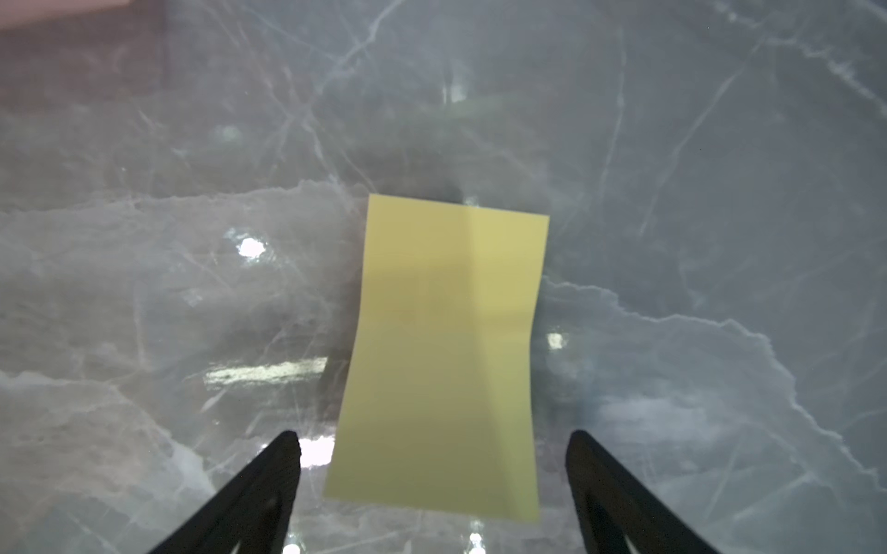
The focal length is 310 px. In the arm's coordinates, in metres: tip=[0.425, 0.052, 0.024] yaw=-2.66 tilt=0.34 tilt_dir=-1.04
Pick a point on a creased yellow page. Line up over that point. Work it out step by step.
Creased yellow page: pixel (440, 355)
Going straight down, the gripper lands at: (436, 447)
Error right in the image ≈ 0.001 m
Error up in the image ≈ 0.029 m
Image right, in the arm's axes = (cos(yaw), sin(yaw)) = (cos(-2.66), sin(-2.66)) = (-0.886, -0.463)
Image up, in the arm's axes = (-sin(yaw), cos(yaw)) = (0.463, -0.886)
Move = error right × image right + error up × image up = 0.001 × (-0.886, -0.463) + 0.029 × (0.463, -0.886) = (0.013, -0.026) m
New position = tip + move = (0.425, 0.052) + (0.013, -0.026) = (0.438, 0.026) m
Distance to move = √(0.013² + (-0.026)²) = 0.029 m
Already lined up (within 0.02 m)? 0.029 ≥ 0.02, so no
